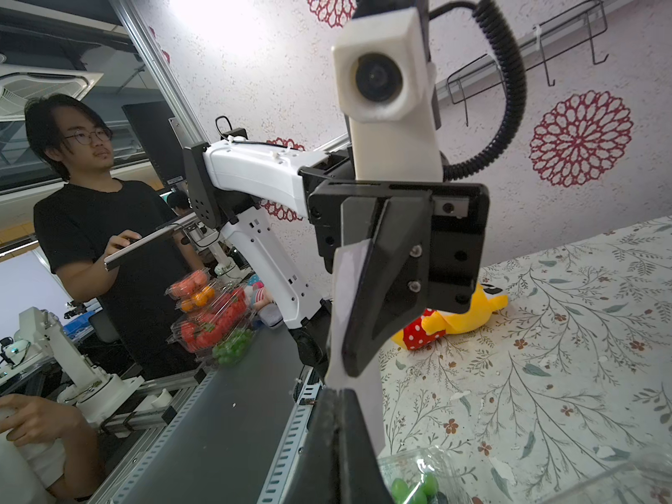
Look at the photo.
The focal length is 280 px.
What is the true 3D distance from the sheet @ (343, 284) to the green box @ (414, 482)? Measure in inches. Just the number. 11.3
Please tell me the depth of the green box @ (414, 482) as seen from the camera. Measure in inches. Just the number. 11.6
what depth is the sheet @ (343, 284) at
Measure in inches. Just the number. 4.5
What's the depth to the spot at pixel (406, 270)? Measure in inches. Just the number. 5.7
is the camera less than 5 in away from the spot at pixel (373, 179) no
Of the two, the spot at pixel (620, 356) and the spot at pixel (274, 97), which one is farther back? spot at pixel (274, 97)
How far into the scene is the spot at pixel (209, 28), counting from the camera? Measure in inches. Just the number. 25.3
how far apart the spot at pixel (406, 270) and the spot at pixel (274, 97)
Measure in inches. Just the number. 25.9
